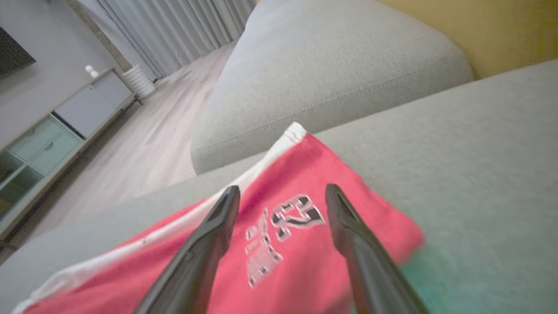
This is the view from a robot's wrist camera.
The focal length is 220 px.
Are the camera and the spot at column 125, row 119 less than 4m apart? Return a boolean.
True

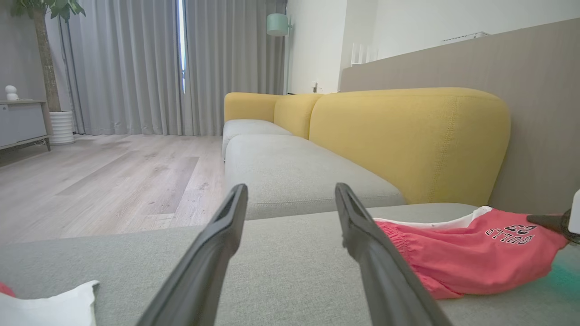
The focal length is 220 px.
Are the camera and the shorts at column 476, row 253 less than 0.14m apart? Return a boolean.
False

